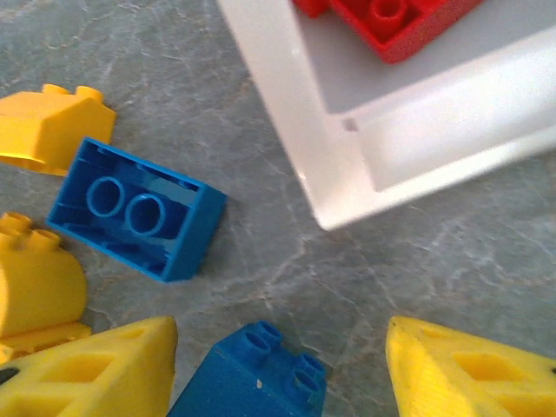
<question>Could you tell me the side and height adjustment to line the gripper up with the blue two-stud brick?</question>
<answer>0.009 m left, 0.001 m down.</answer>
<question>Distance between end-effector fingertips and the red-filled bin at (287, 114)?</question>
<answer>0.060 m.</answer>
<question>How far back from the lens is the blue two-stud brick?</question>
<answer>0.082 m.</answer>
